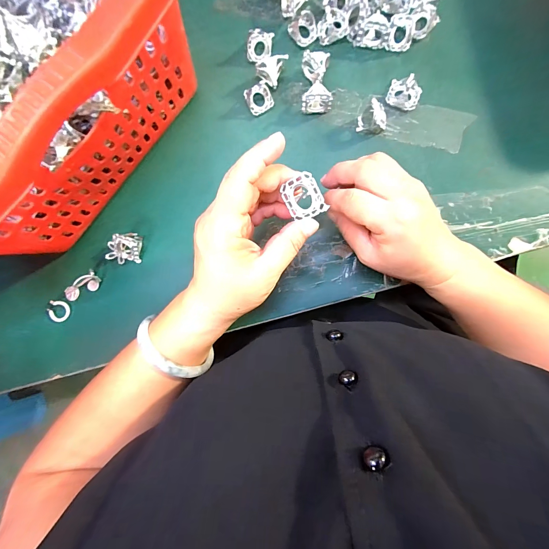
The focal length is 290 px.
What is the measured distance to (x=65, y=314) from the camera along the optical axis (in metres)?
0.316

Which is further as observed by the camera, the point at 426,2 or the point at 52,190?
the point at 426,2

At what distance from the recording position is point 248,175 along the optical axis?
0.177 m

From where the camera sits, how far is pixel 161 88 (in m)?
0.262

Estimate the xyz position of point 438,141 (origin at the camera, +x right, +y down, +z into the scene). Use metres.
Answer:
(0.167, -0.135, 0.293)

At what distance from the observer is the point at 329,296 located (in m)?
0.297

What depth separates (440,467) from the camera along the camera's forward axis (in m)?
0.125

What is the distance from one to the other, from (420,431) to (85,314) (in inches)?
13.02

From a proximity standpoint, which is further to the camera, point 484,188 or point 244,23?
point 244,23

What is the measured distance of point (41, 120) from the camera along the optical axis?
16.1 cm

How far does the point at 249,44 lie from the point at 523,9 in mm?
289

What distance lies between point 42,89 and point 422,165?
0.308 meters

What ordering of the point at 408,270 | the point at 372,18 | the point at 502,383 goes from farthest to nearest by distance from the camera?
the point at 372,18
the point at 408,270
the point at 502,383

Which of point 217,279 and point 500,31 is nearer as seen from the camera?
point 217,279

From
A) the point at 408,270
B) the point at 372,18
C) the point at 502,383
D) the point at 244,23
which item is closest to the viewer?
the point at 502,383

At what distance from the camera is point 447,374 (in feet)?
0.541

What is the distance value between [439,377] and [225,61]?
0.359 metres

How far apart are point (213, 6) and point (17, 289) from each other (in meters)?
0.385

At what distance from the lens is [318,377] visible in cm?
17.7

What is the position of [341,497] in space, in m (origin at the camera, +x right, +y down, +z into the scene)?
(0.027, 0.090, 0.117)

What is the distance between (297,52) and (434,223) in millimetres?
239

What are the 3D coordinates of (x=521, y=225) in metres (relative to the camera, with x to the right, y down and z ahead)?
(0.243, -0.048, 0.283)

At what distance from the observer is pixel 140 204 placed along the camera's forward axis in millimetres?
315
